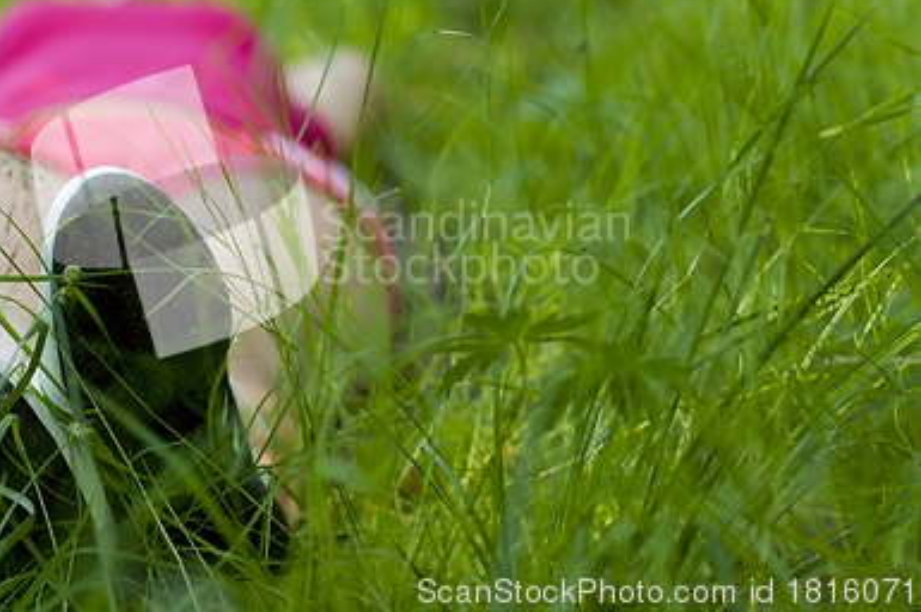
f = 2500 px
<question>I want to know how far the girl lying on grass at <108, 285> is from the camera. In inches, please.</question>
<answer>Approx. 55.5 inches.</answer>
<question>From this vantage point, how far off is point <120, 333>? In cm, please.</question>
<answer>Approx. 141.6 centimetres.</answer>
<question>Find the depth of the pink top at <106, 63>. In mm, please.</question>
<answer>Approx. 2333 millimetres.</answer>
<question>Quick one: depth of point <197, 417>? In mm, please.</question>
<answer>Approx. 1434 millimetres.</answer>
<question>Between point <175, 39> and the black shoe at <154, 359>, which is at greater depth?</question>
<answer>Point <175, 39>.</answer>
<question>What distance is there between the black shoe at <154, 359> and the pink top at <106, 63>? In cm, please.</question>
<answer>Approx. 94.1 centimetres.</answer>
